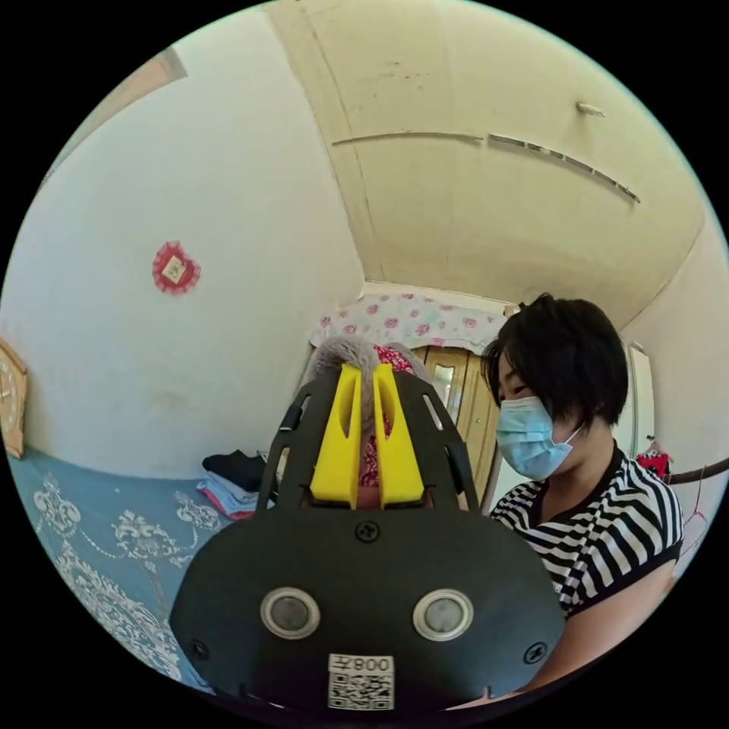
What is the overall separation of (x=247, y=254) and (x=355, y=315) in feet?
3.869

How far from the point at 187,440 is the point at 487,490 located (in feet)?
7.138

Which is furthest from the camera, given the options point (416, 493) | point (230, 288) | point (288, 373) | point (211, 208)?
point (288, 373)

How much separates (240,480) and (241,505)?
0.145 metres

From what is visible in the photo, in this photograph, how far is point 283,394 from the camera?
1807mm

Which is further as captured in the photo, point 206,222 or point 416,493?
point 206,222

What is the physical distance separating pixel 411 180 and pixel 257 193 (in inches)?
46.53

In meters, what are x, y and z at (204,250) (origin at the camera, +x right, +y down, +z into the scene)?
(-0.870, -0.634, 0.819)

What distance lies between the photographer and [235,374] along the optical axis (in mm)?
1261

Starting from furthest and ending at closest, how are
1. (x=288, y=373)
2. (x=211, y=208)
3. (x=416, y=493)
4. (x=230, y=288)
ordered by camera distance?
1. (x=288, y=373)
2. (x=230, y=288)
3. (x=211, y=208)
4. (x=416, y=493)

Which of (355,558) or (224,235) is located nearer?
(355,558)

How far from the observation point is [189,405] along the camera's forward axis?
96.4cm

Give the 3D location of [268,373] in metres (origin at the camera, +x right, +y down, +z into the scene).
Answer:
(-0.791, 0.017, 1.567)

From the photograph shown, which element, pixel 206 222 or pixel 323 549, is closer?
pixel 323 549

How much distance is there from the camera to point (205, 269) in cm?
86.6

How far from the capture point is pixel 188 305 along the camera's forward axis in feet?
2.766

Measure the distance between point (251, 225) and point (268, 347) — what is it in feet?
2.838

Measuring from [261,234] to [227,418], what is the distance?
125.0 cm

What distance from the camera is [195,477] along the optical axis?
1019mm

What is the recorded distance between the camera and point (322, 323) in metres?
2.082

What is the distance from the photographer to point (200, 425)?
1048 mm

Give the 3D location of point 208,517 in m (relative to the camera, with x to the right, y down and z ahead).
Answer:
(-0.851, 0.773, 0.769)

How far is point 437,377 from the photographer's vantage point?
5.943ft
